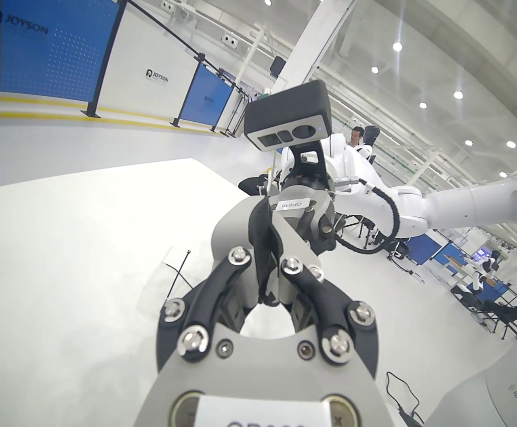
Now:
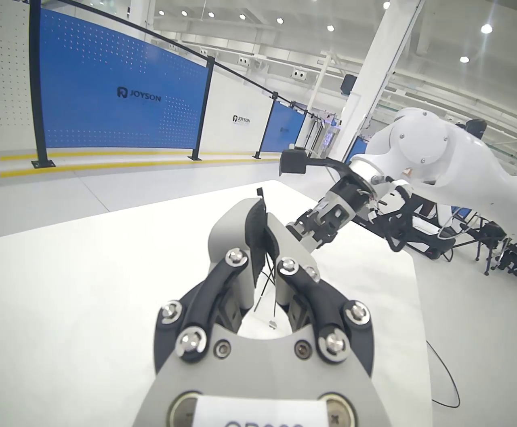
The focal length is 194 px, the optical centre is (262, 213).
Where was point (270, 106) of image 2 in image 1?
[194, 68]
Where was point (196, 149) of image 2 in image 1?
[93, 103]
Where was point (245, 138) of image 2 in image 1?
[161, 100]
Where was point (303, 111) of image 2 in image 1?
[231, 83]
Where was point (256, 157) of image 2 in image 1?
[174, 124]
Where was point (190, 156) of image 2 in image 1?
[84, 110]
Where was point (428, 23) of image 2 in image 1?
[355, 26]
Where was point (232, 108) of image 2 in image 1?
[146, 60]
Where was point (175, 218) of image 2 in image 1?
[56, 207]
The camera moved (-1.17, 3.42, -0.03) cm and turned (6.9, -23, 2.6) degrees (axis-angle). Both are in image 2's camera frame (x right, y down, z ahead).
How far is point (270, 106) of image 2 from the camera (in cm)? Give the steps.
Same point in image 1: (194, 68)
Lens distortion: too large to triangulate
Depth ≈ 318.8 cm
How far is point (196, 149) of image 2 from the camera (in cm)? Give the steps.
Same point in image 1: (93, 103)
Lens distortion: too large to triangulate
Depth ≈ 248.3 cm
